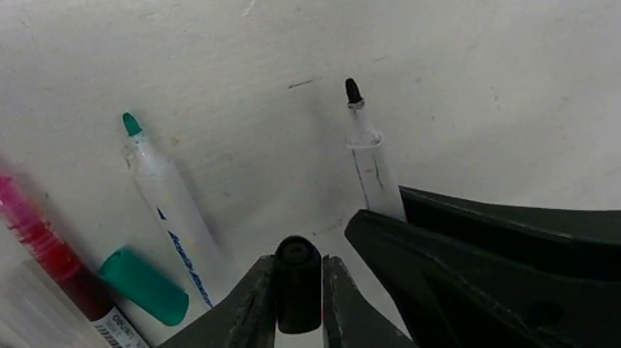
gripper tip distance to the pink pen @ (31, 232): 8 cm
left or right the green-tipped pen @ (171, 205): left
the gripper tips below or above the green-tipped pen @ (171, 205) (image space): below
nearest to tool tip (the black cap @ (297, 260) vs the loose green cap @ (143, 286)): the black cap
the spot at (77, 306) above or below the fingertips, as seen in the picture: below
